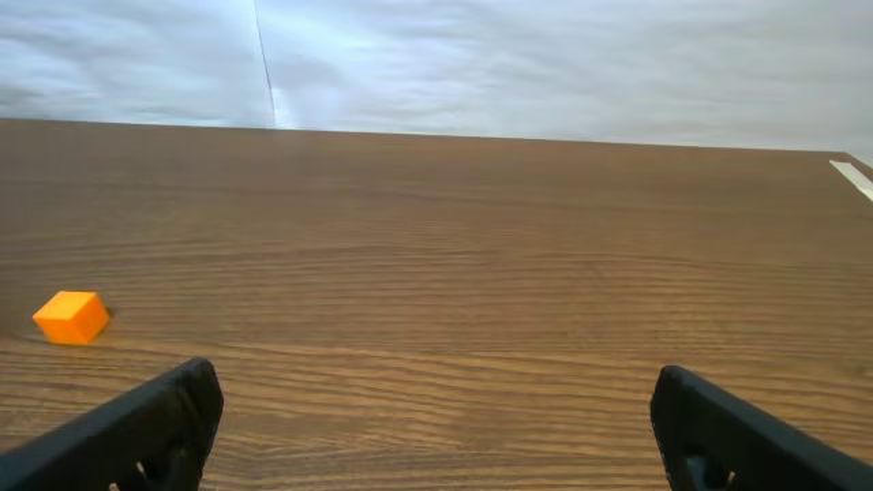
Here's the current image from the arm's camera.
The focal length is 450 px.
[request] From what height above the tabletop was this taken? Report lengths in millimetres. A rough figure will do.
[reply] 251
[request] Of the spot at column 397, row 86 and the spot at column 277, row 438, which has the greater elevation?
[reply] spot at column 397, row 86
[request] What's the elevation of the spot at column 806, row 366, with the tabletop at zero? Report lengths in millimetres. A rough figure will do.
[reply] 0
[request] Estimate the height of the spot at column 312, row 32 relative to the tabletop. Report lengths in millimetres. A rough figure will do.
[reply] 128
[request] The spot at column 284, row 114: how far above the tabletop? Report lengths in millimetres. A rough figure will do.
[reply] 21
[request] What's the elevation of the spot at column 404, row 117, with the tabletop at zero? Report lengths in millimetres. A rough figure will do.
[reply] 24
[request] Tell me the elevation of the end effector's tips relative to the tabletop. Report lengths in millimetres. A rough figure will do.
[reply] 167
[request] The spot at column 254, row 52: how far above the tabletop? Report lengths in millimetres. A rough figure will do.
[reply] 101
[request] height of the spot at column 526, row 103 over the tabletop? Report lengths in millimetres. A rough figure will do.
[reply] 51
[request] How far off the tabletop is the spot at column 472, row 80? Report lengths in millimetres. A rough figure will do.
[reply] 79
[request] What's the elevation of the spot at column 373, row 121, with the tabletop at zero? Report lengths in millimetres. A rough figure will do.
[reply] 17
